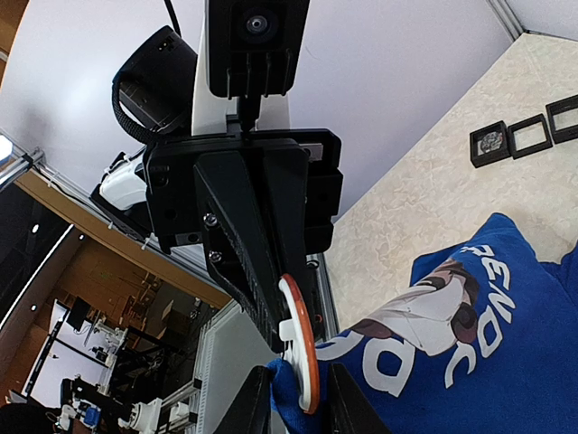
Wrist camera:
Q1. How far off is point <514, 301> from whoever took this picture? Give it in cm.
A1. Close to 17.6 centimeters.

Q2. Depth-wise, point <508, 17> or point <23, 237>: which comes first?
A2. Point <508, 17> sits closer.

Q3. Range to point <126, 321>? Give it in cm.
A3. It's about 432.0 centimeters away.

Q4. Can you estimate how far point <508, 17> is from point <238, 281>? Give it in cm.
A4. 78.8 centimeters

